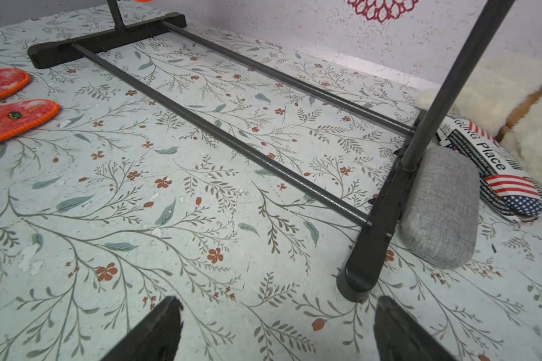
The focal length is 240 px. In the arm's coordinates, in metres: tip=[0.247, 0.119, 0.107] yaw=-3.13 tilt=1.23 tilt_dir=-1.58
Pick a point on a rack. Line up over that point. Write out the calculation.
Rack: at (373, 248)
Where the gripper would land: (267, 359)
Gap right in the picture ~ 0.089 m
Gap up in the picture ~ 0.072 m
Picture right, in the arm's axes = (cos(yaw), sin(yaw)) = (cos(-3.13), sin(-3.13)) = (-1.000, -0.012)
Picture up, in the arm's axes = (-sin(yaw), cos(yaw)) = (0.012, -1.000)
Move = gap right * picture right + gap up * picture up = 0.089 * (-1.000, -0.012) + 0.072 * (0.012, -1.000) = (-0.088, -0.073) m
Goal = tip + move = (0.247, 0.119) + (-0.088, -0.073) = (0.159, 0.046) m
Distance to move = sqrt((-0.088)**2 + (-0.073)**2) = 0.114 m
Already lined up (within 0.02 m)? 0.114 >= 0.02, so no
